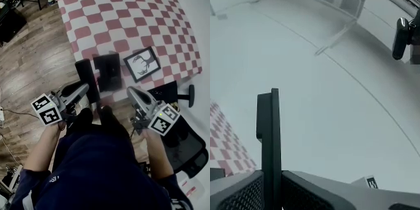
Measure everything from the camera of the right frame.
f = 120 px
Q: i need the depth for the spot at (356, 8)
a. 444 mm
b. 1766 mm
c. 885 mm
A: b
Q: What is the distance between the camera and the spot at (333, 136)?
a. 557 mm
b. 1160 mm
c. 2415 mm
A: b
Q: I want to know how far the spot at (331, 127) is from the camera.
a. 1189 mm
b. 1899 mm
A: a
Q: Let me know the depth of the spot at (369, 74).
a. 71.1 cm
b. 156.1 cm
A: b
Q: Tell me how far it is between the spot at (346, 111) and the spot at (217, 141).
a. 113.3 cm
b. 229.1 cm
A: a
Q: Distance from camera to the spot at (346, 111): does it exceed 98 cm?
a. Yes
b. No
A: a
